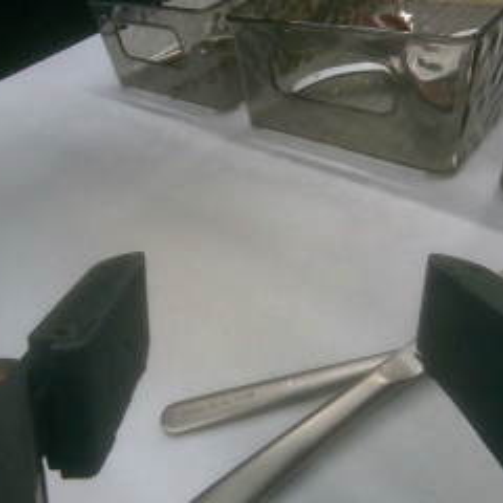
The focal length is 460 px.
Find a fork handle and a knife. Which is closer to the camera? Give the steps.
Fork handle: at (198, 413), depth ≈ 17.6 cm
Knife: at (250, 483), depth ≈ 15.2 cm
Compare the depths: 15.2 < 17.6
Closer to the camera: knife
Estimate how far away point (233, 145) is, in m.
0.32
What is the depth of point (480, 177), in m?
0.25
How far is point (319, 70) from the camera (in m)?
0.26
